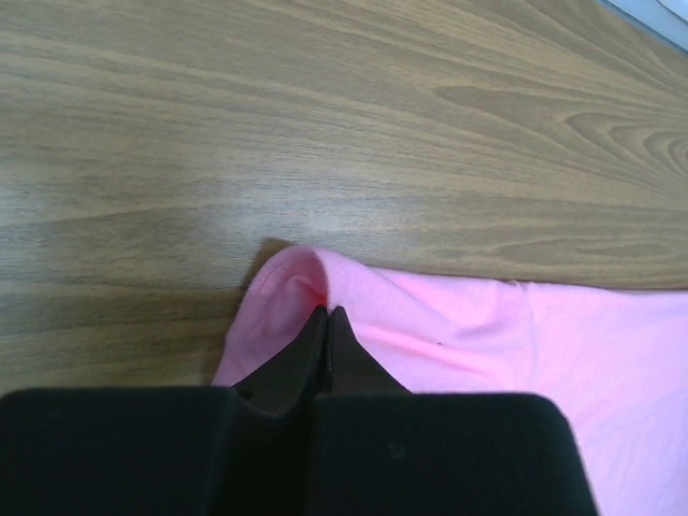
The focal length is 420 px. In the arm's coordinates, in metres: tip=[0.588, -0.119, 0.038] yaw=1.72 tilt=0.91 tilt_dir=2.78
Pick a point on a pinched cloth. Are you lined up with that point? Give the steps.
Pinched cloth: at (285, 296)
Where the gripper would land if it went straight down: (311, 302)
Gap right in the picture ≈ -0.011 m
Gap up in the picture ≈ 0.004 m
Picture right, in the arm's axes = (cos(yaw), sin(yaw)) = (cos(1.72), sin(1.72)) = (-0.149, 0.989)
Picture up, in the arm's axes = (-sin(yaw), cos(yaw)) = (-0.989, -0.149)
Move = gap right × picture right + gap up × picture up = -0.011 × (-0.149, 0.989) + 0.004 × (-0.989, -0.149) = (-0.002, -0.011) m
Goal = tip + move = (0.588, -0.119) + (-0.002, -0.011) = (0.586, -0.130) m
Distance to move = √((-0.002)² + (-0.011)²) = 0.011 m
Lined up (within 0.02 m)? 0.011 < 0.02, so yes
